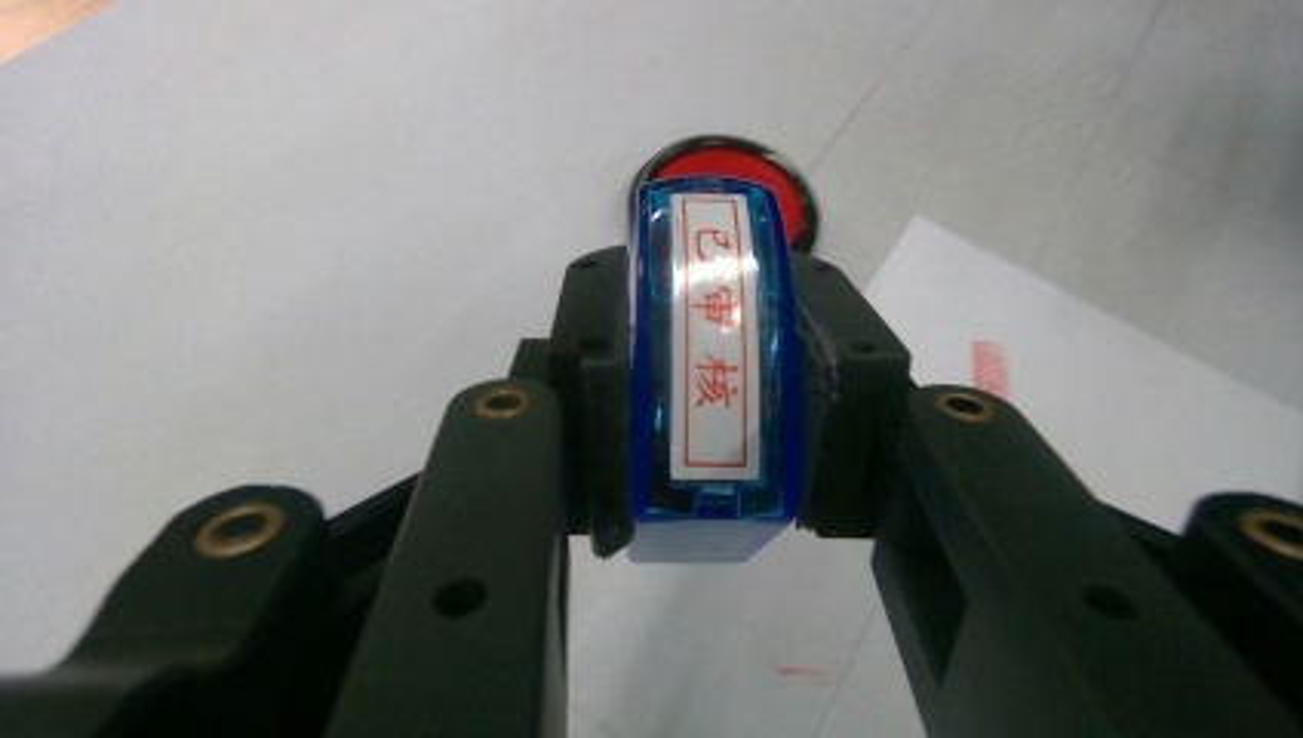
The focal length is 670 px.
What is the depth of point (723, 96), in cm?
28.2
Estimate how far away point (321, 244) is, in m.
0.234
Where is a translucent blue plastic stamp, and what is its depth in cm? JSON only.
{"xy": [717, 361], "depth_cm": 9.6}
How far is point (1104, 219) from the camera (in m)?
0.260
